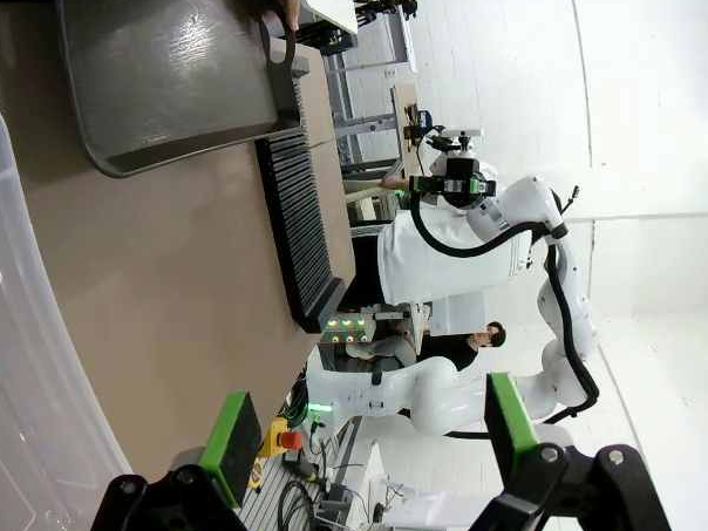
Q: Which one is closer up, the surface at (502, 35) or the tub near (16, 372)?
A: the tub near (16, 372)
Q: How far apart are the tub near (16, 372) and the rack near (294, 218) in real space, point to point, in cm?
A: roughly 54.2 cm
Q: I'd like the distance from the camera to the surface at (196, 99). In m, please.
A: roughly 0.432 m
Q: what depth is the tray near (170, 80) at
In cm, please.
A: roughly 38.6 cm
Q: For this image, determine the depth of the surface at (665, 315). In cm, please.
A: roughly 419.4 cm
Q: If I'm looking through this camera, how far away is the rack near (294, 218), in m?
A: roughly 0.719 m
